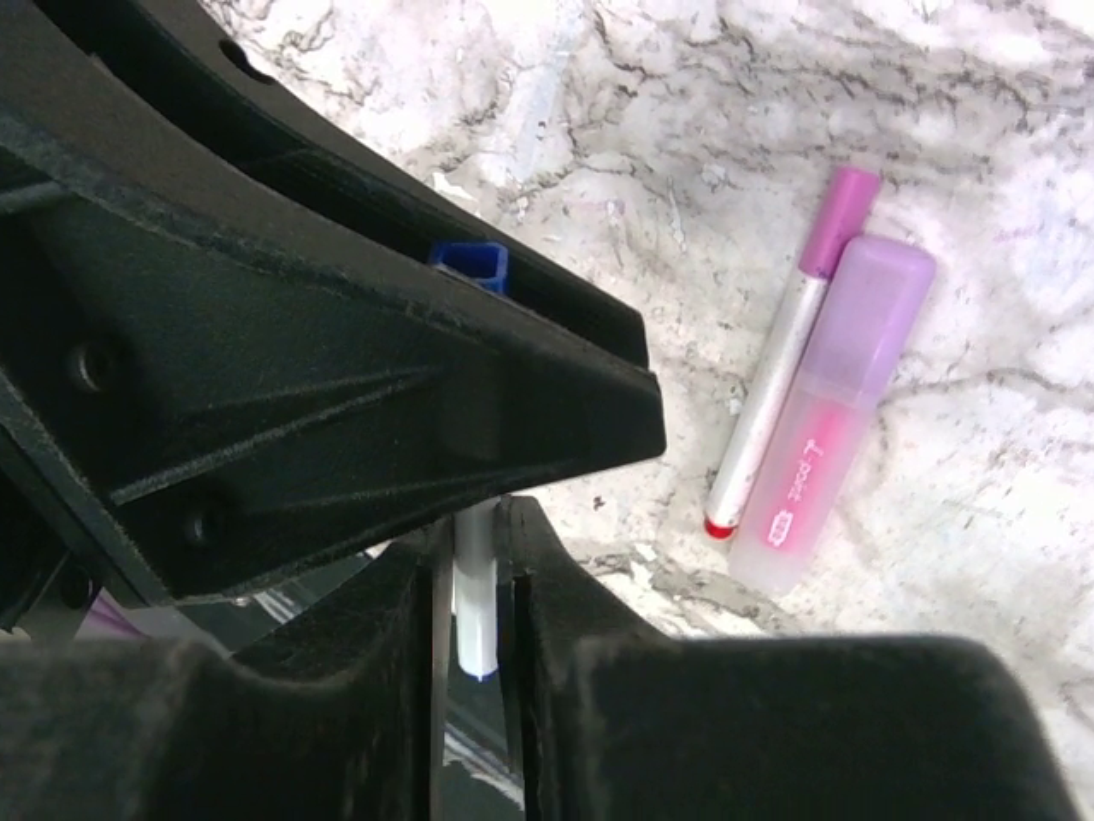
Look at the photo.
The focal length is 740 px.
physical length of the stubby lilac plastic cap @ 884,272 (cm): 4.3
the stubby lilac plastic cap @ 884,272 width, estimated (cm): 2.3
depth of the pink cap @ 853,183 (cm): 20.2
